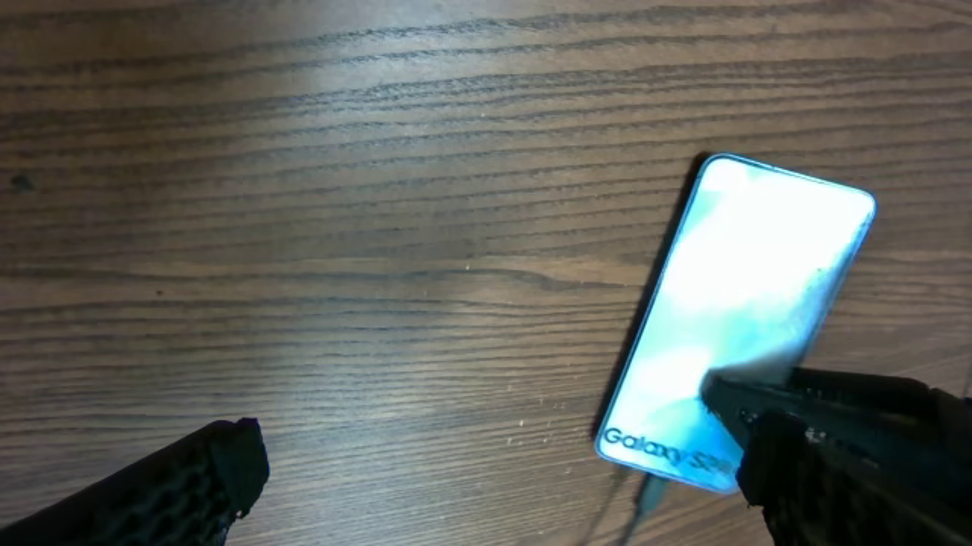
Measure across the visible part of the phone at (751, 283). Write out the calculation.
Physical span ≈ 16.6 cm
Edge pixels: (676, 479), (794, 173)
Span in pixels = √((794 − 676)² + (479 − 173)²) = 328 px
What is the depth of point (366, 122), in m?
0.17
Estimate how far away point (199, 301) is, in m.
0.17
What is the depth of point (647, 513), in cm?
30.1
